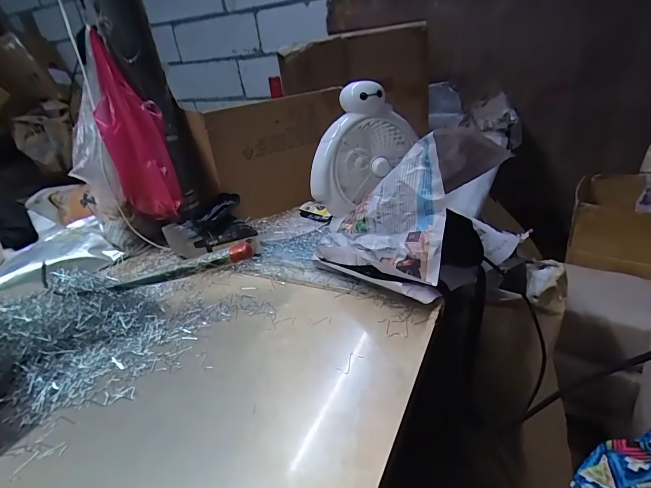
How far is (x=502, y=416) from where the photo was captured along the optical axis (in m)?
0.81

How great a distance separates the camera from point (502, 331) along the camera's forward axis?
77.7 cm

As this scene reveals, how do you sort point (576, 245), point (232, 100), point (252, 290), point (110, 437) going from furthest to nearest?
point (232, 100) > point (576, 245) > point (252, 290) > point (110, 437)

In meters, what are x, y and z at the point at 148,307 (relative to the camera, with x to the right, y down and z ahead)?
(-0.279, 0.101, 0.588)

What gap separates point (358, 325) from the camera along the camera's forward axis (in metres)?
0.53

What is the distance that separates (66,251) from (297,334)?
515 millimetres

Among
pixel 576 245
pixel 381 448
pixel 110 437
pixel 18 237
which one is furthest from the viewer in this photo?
pixel 576 245

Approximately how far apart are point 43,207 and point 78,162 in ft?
1.07

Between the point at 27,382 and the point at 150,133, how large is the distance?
0.43m

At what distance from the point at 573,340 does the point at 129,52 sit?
3.908ft

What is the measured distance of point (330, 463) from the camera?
0.36 meters

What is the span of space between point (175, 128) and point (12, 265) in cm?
39.5

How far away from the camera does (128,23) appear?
0.67 m

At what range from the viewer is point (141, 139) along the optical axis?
2.207ft

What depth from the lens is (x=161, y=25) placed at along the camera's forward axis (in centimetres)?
197.0

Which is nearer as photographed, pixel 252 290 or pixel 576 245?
pixel 252 290

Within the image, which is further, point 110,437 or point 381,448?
point 110,437

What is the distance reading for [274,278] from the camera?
653 millimetres

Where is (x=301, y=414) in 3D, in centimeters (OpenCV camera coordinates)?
(-2.7, 18.7, 40.8)

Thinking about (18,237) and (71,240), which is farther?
(18,237)

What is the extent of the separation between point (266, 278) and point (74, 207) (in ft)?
1.70

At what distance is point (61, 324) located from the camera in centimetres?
52.6

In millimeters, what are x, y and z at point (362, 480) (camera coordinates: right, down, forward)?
(34, 217, 342)
